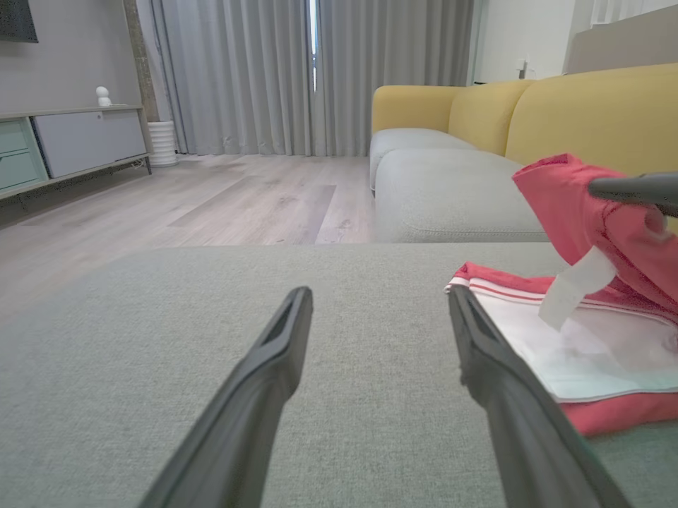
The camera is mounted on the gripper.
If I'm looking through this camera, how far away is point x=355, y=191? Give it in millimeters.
About 2250 millimeters.
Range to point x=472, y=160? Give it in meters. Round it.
Depth: 1.18 meters.
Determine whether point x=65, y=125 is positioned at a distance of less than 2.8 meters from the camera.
Yes.
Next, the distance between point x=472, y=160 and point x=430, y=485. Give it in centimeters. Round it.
118 centimeters
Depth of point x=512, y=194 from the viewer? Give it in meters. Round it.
It's 0.76 meters away.
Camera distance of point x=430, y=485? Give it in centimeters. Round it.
Its depth is about 17 centimeters.
